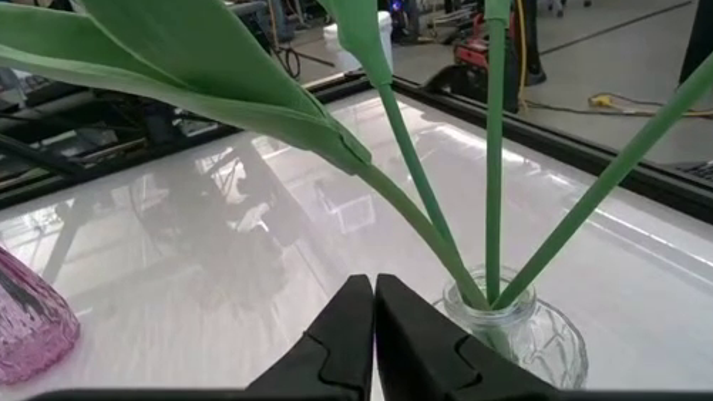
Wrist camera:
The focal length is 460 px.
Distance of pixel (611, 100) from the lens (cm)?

273.1 centimetres

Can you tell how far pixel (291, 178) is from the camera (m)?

0.536 metres

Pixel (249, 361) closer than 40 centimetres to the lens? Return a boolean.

true

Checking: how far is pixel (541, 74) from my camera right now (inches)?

128.1 inches

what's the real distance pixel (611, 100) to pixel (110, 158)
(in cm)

279.6 centimetres

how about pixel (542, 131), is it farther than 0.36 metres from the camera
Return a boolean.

true

